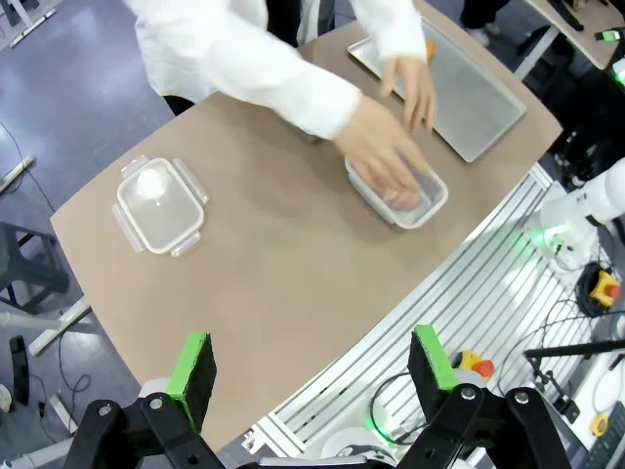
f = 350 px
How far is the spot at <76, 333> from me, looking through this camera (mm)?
Approx. 1364 millimetres
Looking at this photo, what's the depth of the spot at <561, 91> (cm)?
Approx. 186.5 centimetres
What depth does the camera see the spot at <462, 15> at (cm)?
Approx. 194.5 centimetres
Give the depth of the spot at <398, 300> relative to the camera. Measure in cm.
Approx. 63.6 centimetres
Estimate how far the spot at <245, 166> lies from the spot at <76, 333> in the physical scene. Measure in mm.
Approx. 1319 millimetres
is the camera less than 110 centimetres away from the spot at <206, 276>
Yes
